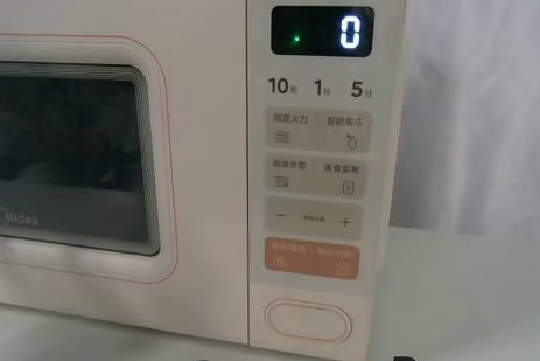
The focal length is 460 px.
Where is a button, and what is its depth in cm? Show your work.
Location: (304, 318)
Opposite edges: (265, 314), (351, 327)
Apparent size = sqrt((351 - 265)^2 + (327 - 314)^2) = 87 px
True size ≈ 5.7 cm
Distance = focal length * true size / apparent size = 460 * 5.7 / 87 = 30.1 cm
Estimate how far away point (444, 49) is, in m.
0.56
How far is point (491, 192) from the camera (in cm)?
60.1
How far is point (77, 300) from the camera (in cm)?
34.5
